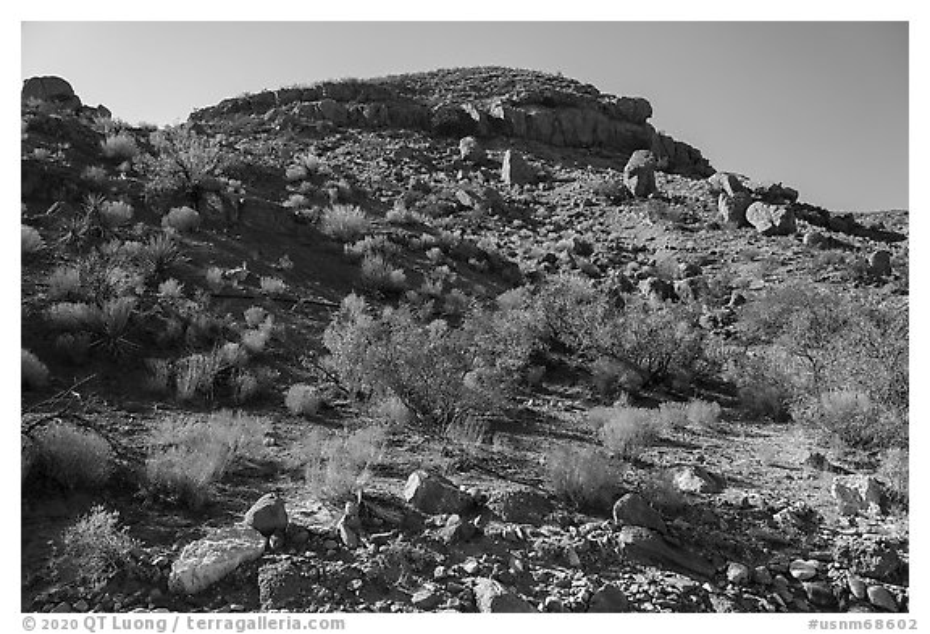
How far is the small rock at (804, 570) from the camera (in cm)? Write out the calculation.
Endpoints: (788, 570), (819, 570)
Actual span ~ 27.0 cm
Apparent span = 819 - 788 = 31 px
Focal length ~ 610 px
Distance = focal length * actual span / apparent span = 610 * 27.0 / 31 = 531.3 cm
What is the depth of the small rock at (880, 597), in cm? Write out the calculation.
Endpoints: (867, 593), (898, 605)
Actual span ~ 27.9 cm
Apparent span = sqrt((898 - 867)**2 + (605 - 593)**2) = 33 px
Distance = focal length * actual span / apparent span = 610 * 27.9 / 33 = 515.7 cm
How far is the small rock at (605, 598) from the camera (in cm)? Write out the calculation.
Endpoints: (587, 605), (629, 605)
Actual span ~ 33.6 cm
Apparent span = 629 - 587 = 42 px
Distance = focal length * actual span / apparent span = 610 * 33.6 / 42 = 488.0 cm
